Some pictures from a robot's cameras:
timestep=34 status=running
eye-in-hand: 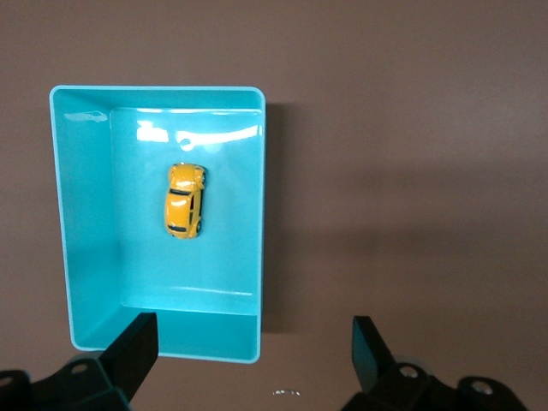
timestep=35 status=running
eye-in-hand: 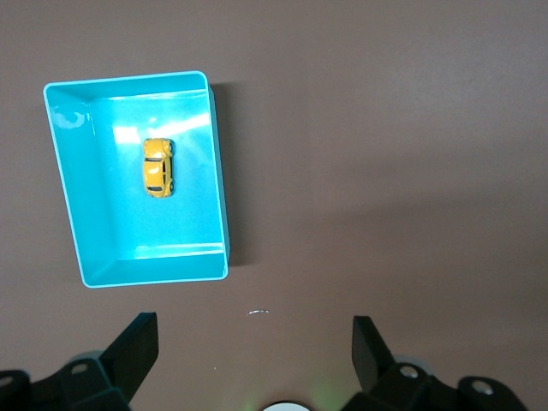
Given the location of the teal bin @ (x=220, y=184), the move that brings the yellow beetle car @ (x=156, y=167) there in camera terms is 11.3 cm right, 3.1 cm down and 1.8 cm back.
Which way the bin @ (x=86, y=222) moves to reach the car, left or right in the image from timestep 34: right.
